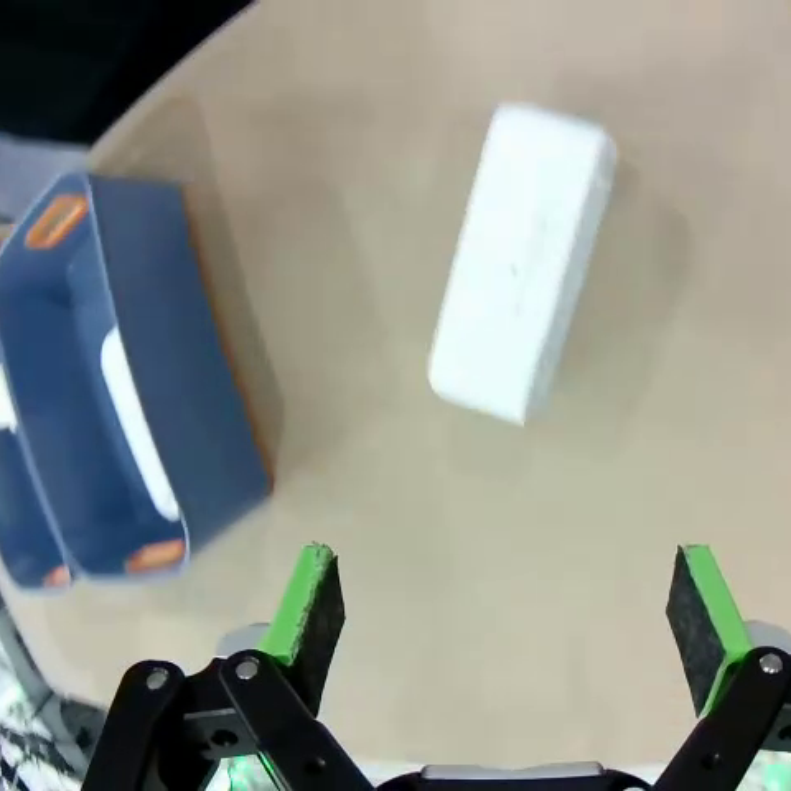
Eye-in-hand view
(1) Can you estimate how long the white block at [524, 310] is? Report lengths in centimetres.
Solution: Estimated 13.5 cm.
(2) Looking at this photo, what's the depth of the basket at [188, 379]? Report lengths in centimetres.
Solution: That's 36.2 cm.
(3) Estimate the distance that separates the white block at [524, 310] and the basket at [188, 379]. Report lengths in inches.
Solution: The distance is about 9.5 in.
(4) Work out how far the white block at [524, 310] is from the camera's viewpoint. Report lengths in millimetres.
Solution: Close to 249 mm.
